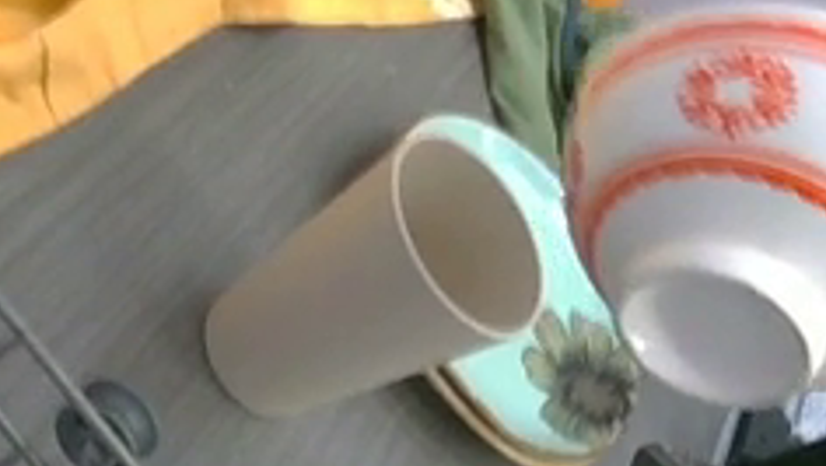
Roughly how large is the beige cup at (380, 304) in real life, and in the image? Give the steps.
True size ≈ 14.0 cm
Opposite edges: (258, 411), (511, 190)
Size in the image = √((511 - 258)² + (411 - 190)²) = 336 px
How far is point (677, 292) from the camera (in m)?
0.320
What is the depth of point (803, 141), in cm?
30.7
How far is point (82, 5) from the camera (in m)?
0.588
